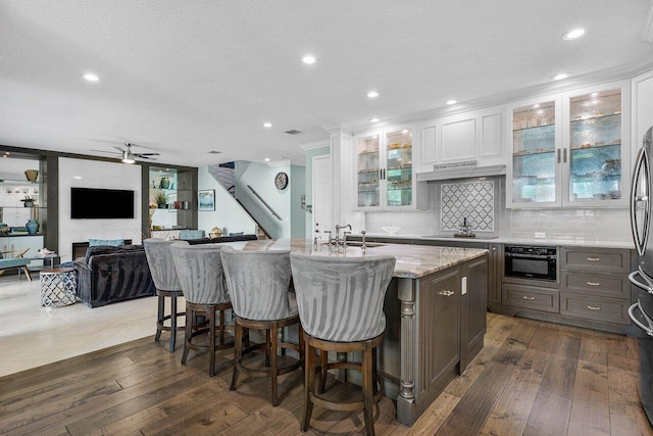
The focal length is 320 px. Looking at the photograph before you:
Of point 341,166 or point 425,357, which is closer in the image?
point 425,357

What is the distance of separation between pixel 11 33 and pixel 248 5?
75.7 inches

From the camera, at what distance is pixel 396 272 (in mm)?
1843

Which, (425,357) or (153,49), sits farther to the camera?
(153,49)

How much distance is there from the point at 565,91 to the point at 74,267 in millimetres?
6846

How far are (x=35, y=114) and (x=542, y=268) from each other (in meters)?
6.86

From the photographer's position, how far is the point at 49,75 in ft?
10.7

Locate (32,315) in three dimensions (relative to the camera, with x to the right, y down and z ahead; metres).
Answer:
(-3.63, 1.19, 3.98)

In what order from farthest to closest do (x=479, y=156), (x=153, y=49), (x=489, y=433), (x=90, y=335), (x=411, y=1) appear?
(x=479, y=156) > (x=90, y=335) > (x=153, y=49) > (x=411, y=1) > (x=489, y=433)

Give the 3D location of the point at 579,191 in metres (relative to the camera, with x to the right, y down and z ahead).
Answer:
(2.77, -0.29, 3.54)

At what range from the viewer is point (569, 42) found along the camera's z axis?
8.95 feet

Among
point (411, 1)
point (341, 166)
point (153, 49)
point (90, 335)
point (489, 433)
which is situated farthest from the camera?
point (341, 166)

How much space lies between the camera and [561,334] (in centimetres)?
323

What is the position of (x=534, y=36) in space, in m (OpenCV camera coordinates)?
(1.68, -1.47, 2.62)

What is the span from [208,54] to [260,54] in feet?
1.51

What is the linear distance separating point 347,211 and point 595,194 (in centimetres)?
317

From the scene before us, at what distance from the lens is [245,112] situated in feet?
15.0

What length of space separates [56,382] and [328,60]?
337 cm

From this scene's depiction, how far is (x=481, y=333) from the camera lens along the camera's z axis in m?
2.80

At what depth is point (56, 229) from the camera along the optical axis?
7.29 m

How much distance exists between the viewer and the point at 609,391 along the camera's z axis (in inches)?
85.8

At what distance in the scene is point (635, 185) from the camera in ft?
7.55

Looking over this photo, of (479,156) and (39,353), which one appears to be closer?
(39,353)
